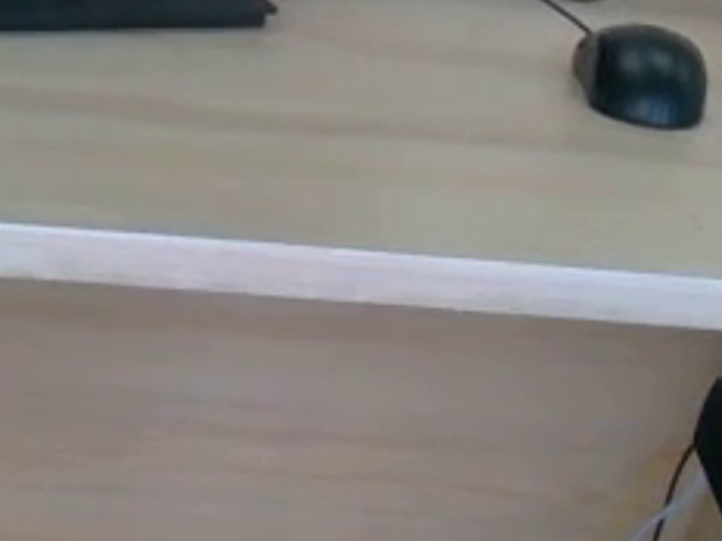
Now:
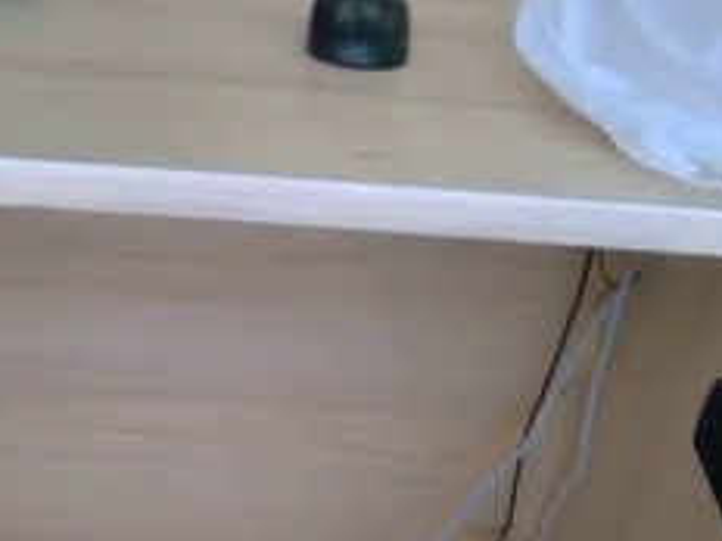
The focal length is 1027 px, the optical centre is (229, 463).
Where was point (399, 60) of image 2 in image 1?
[696, 118]
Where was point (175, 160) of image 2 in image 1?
[544, 251]
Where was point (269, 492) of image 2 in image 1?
[400, 536]
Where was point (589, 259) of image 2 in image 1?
out of view
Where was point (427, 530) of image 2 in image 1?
out of view
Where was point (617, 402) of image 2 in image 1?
out of view
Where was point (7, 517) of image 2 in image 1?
out of view
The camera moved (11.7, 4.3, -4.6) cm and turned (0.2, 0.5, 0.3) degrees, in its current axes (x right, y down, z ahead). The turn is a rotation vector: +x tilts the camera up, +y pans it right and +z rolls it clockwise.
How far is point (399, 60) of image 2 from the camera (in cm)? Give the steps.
Same point in image 1: (696, 118)
Lens distortion: too large to triangulate
Estimated depth ≈ 49.3 cm
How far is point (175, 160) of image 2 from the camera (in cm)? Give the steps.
Same point in image 1: (544, 251)
Lens distortion: small
Corrected for the turn = (544, 251) rotated by (-0.2, -0.5, -0.3) degrees = (533, 254)
Parallax in x = 533 - 175 = 358 px
Pixels from centre = 533 - 229 = 304 px
Depth = (focal length × move right - pixels from centre × move ahead) / parallax = (1027 × 11.7 - 304 × (-4.6)) / 358 = (12015.9 - (-1398.4)) / 358 = 13414.3 / 358 = 37.5 cm
